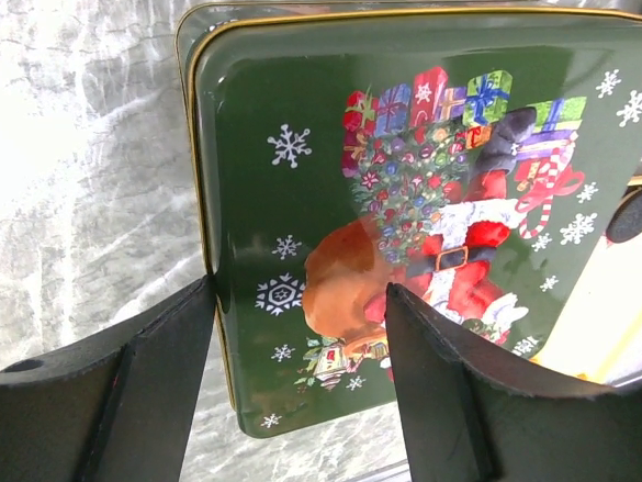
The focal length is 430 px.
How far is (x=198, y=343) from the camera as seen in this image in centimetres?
13.0

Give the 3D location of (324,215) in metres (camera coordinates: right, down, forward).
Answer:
(0.001, -0.008, 0.133)

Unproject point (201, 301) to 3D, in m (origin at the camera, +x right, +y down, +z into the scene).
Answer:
(-0.037, 0.019, 0.133)

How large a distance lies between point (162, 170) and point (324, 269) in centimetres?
8.3

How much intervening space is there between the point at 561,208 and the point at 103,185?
0.184m

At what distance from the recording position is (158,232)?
191 mm

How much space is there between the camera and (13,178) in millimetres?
157

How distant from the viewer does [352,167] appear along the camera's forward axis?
12.7cm

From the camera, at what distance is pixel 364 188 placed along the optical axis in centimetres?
13.3

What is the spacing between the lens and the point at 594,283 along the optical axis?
1.164 ft

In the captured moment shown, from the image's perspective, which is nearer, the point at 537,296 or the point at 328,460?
the point at 537,296

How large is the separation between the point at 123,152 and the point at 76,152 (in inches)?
0.65

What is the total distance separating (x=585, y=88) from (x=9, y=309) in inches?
9.56

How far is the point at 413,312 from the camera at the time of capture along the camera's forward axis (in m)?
0.113

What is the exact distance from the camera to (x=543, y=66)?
132 mm

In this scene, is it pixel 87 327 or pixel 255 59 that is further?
pixel 87 327

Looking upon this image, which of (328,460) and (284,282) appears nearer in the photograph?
(284,282)

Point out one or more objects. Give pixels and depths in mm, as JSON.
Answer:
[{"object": "black cookie", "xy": [637, 215], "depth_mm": 298}]
